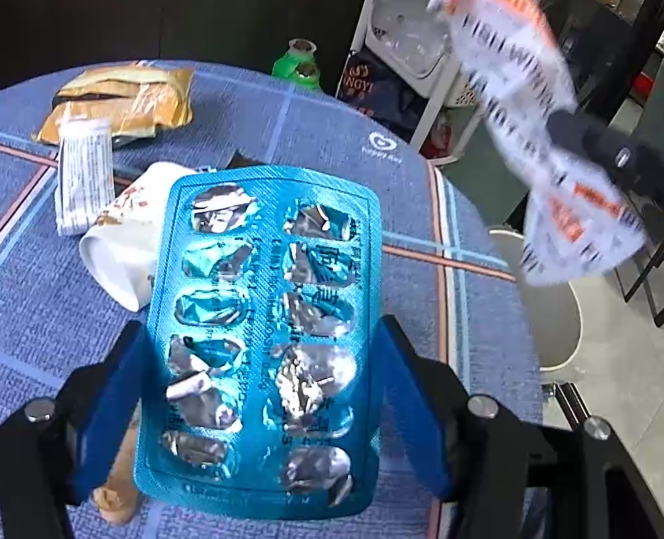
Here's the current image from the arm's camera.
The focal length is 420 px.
Question: depth from camera for pixel [474, 254]
Answer: Its depth is about 339 millimeters.

Question: depth from camera for pixel [44, 130]
Answer: Its depth is about 263 millimeters.

Question: depth from camera for pixel [500, 70]
Answer: Its depth is about 149 millimeters.

Question: depth from camera for pixel [388, 278]
Answer: Its depth is about 300 millimeters.

Question: depth from camera for pixel [44, 98]
Answer: Its depth is about 300 millimeters.

